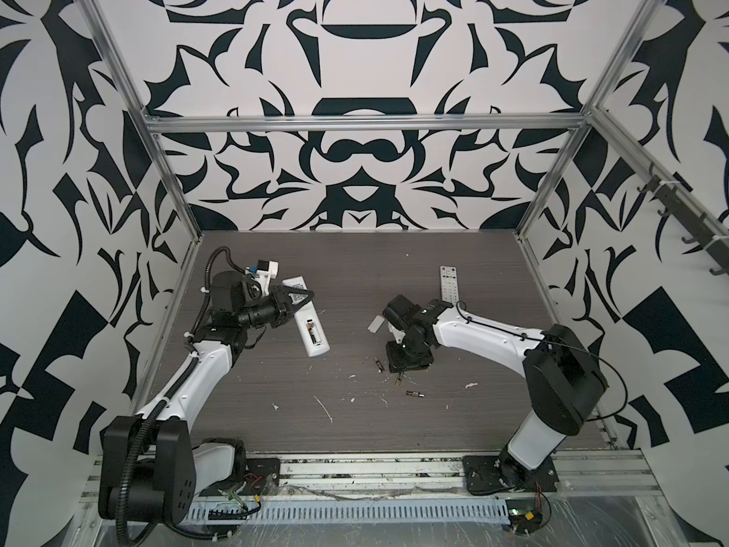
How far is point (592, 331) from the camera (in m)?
0.909
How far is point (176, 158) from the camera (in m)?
1.044
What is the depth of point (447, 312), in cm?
63.4
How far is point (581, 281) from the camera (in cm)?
97.4
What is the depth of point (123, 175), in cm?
88.5
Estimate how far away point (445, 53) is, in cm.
83.0
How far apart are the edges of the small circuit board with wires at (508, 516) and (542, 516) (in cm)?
6.9
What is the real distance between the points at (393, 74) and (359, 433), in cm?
88.4
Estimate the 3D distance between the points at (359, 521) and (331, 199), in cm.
88.8
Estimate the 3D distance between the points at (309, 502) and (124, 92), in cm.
105.6
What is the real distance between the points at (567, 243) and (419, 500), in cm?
81.8
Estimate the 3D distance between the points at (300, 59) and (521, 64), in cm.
54.6
